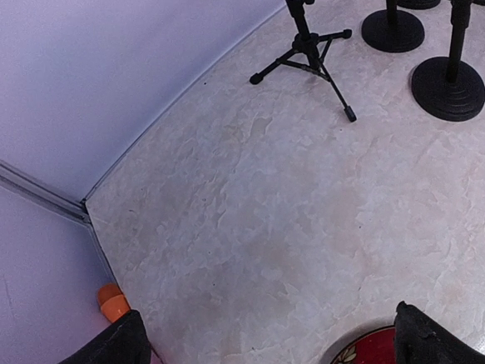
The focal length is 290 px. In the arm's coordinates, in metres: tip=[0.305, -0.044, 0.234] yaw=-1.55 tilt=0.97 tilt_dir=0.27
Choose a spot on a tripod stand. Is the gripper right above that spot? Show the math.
Tripod stand: pixel (305, 43)
Where the gripper would land: (343, 318)
Error right in the image: about 0.006 m (measured in the arm's xy plane; from this camera angle, the point appears left of the landing spot)
Error up in the image: about 0.339 m
Image right, in the arm's axes = (cos(yaw), sin(yaw)) = (cos(-1.55), sin(-1.55)) = (0.021, -1.000)
Image up, in the arm's axes = (-sin(yaw), cos(yaw)) = (1.000, 0.021)
Move = error right * image right + error up * image up = 0.006 * (0.021, -1.000) + 0.339 * (1.000, 0.021) = (0.339, 0.001) m
Goal = tip + move = (0.305, -0.044) + (0.339, 0.001) = (0.644, -0.043) m
Distance to move = sqrt(0.339^2 + 0.001^2) = 0.339 m
Lined up (within 0.02 m)? 0.339 >= 0.02, so no
